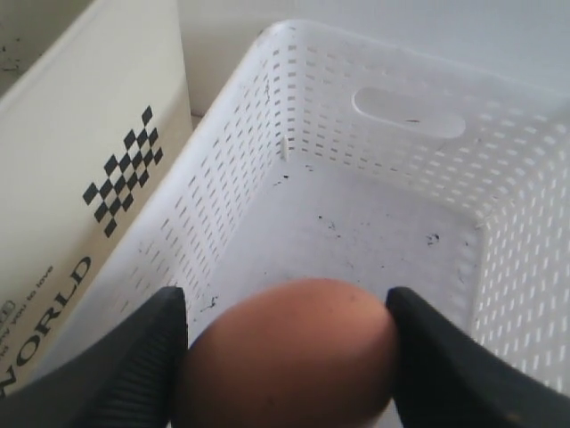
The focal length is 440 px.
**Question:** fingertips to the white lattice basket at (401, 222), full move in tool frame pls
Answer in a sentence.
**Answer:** Shift 0.065 m to the right, 0.025 m down and 0.121 m forward.

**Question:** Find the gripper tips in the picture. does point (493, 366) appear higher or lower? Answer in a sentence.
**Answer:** Point (493, 366) is lower in the picture.

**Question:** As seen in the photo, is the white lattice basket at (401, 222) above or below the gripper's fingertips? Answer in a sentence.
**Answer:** The white lattice basket at (401, 222) appears above the gripper's fingertips in the photo.

